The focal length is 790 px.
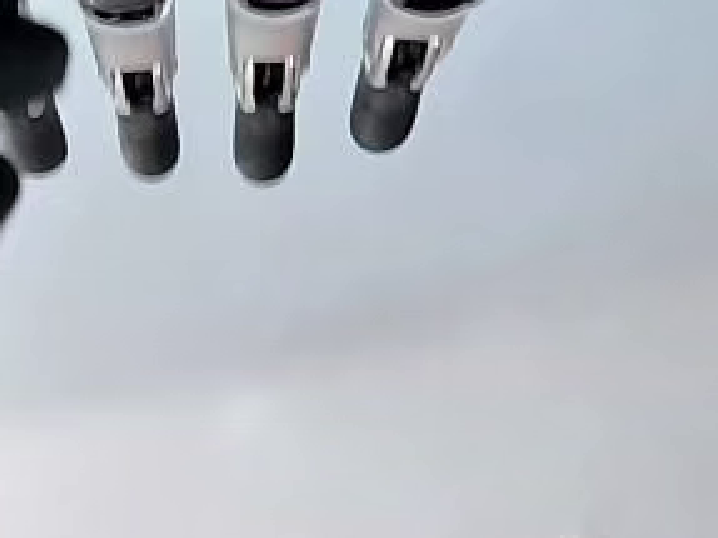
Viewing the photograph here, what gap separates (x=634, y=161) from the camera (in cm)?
116.4

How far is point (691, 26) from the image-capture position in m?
1.10

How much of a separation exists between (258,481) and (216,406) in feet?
0.58

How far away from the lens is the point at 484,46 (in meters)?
1.08

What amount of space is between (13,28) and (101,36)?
72 mm

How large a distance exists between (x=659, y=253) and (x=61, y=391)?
883 millimetres

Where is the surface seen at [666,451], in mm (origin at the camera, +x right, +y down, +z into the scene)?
(297, 183, 857)

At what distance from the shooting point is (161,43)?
0.14 metres

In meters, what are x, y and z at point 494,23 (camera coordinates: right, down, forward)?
(0.164, -0.309, 1.068)

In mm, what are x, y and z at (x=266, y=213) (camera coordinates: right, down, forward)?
(-133, -79, 1136)

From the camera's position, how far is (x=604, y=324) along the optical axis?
109.4cm

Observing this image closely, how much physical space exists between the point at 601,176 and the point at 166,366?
66.1cm

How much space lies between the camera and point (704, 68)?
1123 mm

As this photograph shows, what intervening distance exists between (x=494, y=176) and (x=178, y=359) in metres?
0.52

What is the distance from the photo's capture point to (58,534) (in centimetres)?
86.5

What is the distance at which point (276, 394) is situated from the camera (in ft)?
3.44

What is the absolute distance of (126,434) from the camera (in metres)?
1.02

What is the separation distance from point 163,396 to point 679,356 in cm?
64.3
